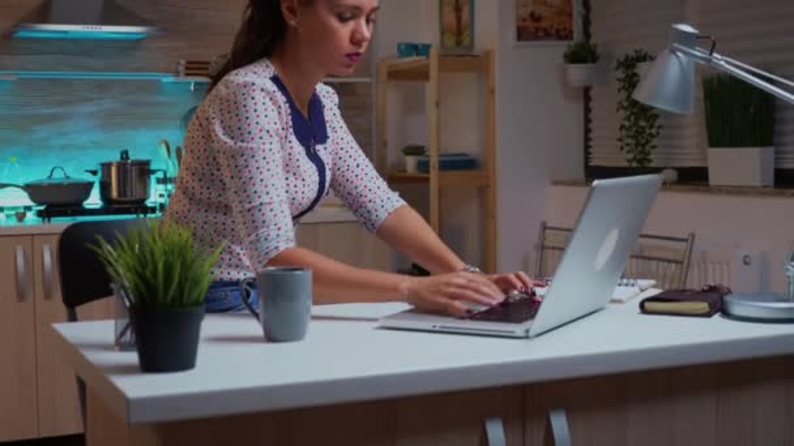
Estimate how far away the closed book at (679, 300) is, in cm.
191.5
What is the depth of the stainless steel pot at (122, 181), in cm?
458.6
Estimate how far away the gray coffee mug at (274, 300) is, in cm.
163.7
